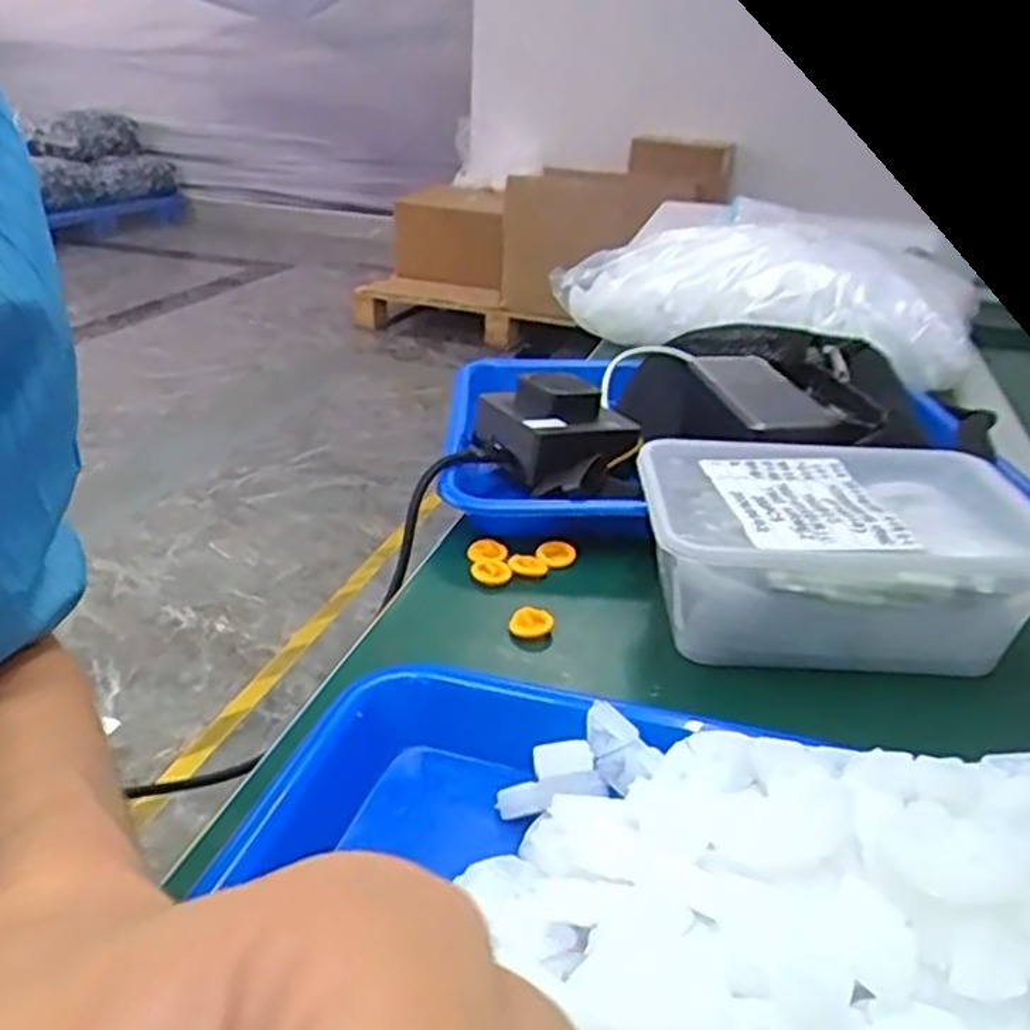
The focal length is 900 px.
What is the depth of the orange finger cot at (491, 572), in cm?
44.7
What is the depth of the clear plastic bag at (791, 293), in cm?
77.5
